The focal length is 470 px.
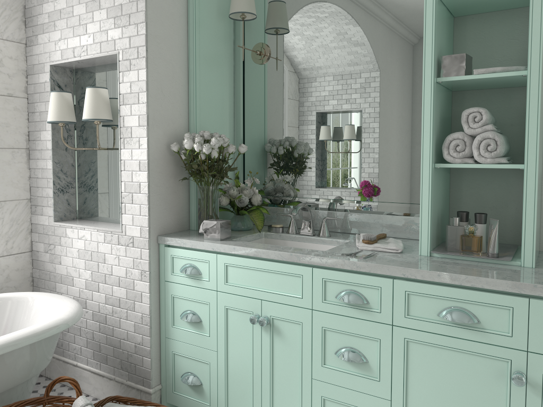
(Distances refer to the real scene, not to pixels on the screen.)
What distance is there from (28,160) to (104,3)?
130cm

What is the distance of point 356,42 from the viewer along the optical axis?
2890 millimetres

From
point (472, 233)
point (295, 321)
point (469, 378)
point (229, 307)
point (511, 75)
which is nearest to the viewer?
point (469, 378)

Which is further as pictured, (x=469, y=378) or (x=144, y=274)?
(x=144, y=274)

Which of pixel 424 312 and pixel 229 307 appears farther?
pixel 229 307

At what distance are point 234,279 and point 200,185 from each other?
0.67 m

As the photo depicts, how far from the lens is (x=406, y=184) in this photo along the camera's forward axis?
9.08ft

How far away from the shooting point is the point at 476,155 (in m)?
2.19

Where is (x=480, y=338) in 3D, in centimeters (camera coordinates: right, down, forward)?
(85, 64, 192)

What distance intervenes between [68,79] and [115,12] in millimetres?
760

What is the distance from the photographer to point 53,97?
3.06 metres

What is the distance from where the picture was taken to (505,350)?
6.15ft

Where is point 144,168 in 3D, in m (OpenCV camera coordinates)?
(-0.76, -0.09, 2.79)

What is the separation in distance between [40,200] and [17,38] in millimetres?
1148

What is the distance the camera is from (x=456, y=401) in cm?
199

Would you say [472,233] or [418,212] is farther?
[472,233]

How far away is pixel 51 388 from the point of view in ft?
7.40

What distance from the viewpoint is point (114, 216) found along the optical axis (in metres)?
3.23

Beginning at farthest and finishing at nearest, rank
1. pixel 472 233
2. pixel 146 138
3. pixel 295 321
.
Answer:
pixel 472 233 > pixel 146 138 > pixel 295 321

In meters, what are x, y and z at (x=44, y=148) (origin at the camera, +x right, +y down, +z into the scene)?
(-1.60, -0.25, 3.31)

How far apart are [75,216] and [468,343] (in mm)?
2729

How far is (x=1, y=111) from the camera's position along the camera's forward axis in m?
3.23

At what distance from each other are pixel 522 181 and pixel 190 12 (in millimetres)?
2202
